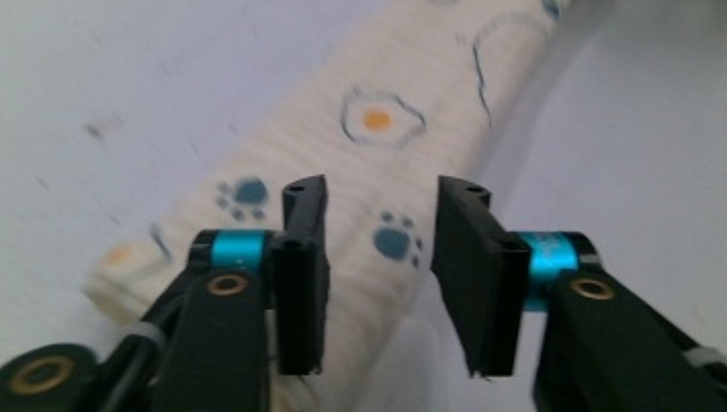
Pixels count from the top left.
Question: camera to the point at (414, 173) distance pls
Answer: About 13.4 cm from the camera.

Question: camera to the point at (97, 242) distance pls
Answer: About 13.8 cm from the camera.

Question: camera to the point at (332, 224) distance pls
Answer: About 11.5 cm from the camera.

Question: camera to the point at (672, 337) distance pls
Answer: About 6.7 cm from the camera.

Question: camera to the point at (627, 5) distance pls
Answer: About 26.0 cm from the camera.

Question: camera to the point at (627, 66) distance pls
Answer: About 22.6 cm from the camera.

